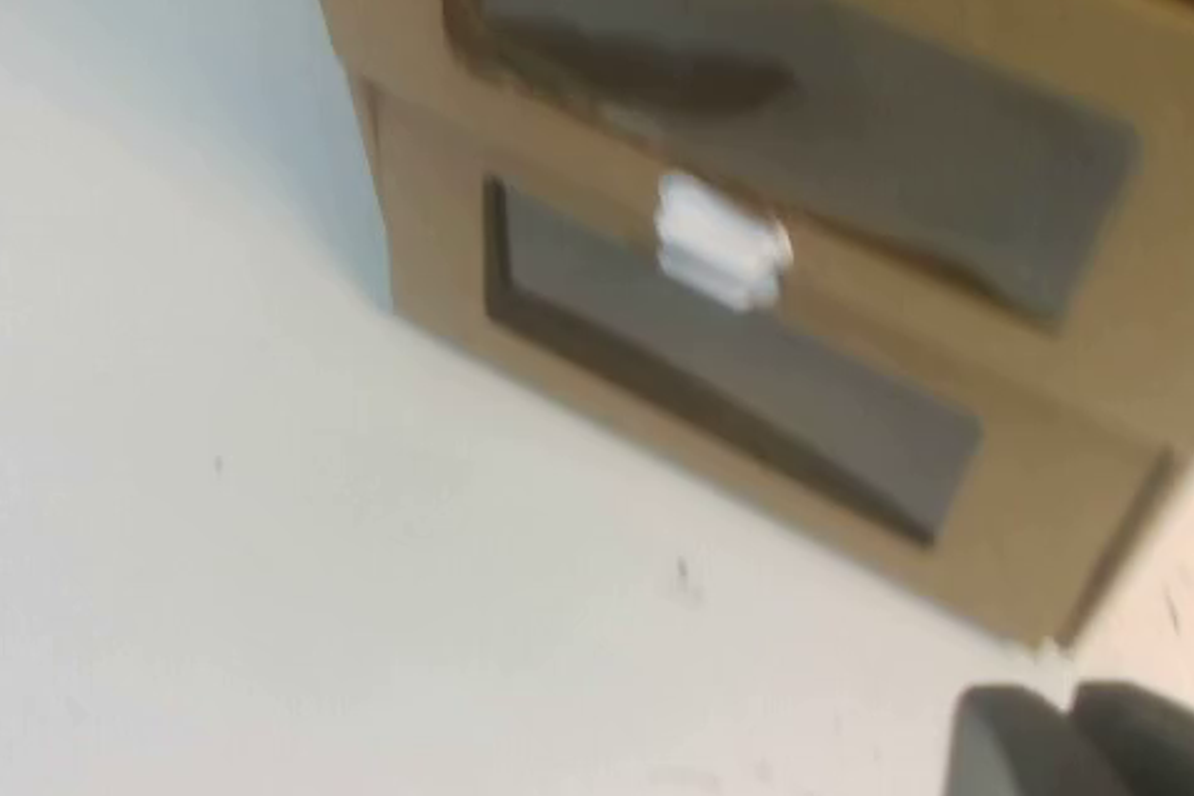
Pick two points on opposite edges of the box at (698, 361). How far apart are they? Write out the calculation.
Real span ≈ 27.2 cm
Edge pixels: (383, 213), (1122, 560)
Apparent span = sqrt((1122 - 383)^2 + (560 - 213)^2) = 816 px
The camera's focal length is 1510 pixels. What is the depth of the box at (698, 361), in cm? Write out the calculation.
Distance from the camera = focal length * real span / apparent span = 1510 * 27.2 / 816 = 50.3 cm
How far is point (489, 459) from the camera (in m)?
0.583
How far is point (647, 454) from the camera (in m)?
0.576
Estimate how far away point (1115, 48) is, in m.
0.297
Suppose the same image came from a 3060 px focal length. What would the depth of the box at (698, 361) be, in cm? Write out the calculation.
Distance from the camera = focal length * real span / apparent span = 3060 * 27.2 / 816 = 102.0 cm
